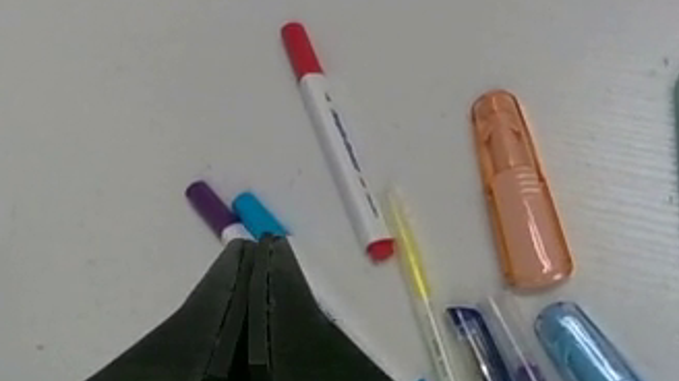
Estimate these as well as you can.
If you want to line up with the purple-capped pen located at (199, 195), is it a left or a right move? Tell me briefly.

The purple-capped pen located at (199, 195)? left.

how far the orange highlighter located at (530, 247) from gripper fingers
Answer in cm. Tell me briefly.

My estimate: 20 cm.

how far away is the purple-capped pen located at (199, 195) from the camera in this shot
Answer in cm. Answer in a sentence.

That's 39 cm.

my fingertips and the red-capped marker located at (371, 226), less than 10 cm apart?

no

